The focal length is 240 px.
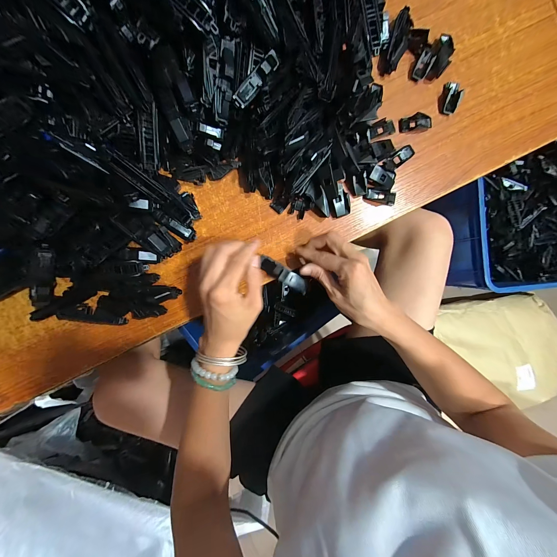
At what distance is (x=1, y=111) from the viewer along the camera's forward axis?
0.218 m

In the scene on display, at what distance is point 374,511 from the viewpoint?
0.170m

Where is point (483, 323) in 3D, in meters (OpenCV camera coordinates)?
(0.729, 0.161, 0.864)

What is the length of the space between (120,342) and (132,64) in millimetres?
307

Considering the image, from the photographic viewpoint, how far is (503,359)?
841 mm

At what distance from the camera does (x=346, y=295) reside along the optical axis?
269 millimetres

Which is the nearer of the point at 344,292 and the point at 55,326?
the point at 344,292

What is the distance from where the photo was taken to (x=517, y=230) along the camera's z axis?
685 mm

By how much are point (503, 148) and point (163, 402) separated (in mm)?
615

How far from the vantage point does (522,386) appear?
83.4 centimetres

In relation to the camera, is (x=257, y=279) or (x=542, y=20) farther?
(x=542, y=20)

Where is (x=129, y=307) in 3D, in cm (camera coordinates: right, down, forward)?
(-18.5, 3.6, 30.3)

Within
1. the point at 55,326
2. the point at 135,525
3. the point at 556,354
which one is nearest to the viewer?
the point at 55,326

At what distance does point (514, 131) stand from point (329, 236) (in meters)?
0.315

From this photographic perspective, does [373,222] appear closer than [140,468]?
Yes

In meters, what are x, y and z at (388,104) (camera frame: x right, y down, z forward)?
(0.148, -0.234, 0.327)

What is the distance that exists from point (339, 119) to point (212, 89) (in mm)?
147

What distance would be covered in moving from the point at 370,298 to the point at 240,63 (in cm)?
30.1

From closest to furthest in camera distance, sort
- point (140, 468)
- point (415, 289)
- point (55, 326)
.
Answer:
point (55, 326)
point (415, 289)
point (140, 468)

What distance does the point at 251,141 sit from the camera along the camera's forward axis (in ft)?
0.983

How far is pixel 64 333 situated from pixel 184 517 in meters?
0.257

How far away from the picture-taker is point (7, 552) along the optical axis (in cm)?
51.0

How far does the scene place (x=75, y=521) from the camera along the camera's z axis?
1.671 ft
